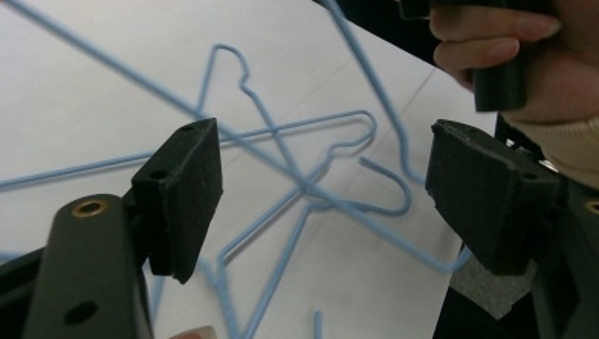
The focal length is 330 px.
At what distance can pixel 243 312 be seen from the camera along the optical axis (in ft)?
0.695

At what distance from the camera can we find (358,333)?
0.220 m

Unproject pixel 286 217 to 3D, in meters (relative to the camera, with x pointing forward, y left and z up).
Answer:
(0.262, 0.010, -0.038)

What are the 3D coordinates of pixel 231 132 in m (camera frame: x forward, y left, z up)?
(0.303, 0.062, 0.034)

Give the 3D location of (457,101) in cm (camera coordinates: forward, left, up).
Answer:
(41.6, -20.0, 8.6)

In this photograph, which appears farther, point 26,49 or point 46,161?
point 26,49

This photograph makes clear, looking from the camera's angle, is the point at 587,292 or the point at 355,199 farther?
the point at 355,199

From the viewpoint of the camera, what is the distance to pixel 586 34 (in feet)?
0.523

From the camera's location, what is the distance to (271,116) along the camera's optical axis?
32.7 centimetres

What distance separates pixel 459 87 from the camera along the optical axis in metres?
0.436

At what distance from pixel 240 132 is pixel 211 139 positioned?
0.205 metres

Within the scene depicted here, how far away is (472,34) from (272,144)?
18.5 cm

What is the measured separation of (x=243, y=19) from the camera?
1.391ft

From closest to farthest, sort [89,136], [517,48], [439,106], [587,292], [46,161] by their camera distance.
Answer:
1. [587,292]
2. [517,48]
3. [46,161]
4. [89,136]
5. [439,106]

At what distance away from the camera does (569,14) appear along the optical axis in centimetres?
15.6

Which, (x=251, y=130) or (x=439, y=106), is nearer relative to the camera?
(x=251, y=130)

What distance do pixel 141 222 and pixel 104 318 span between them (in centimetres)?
3.1

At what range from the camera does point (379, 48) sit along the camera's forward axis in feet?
1.490

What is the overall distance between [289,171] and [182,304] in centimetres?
13.4

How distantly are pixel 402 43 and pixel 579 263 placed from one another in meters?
0.507

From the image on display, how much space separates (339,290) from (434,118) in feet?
0.807

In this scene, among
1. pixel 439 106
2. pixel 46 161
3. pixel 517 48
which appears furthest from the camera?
pixel 439 106

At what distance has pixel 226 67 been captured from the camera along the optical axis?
14.10 inches
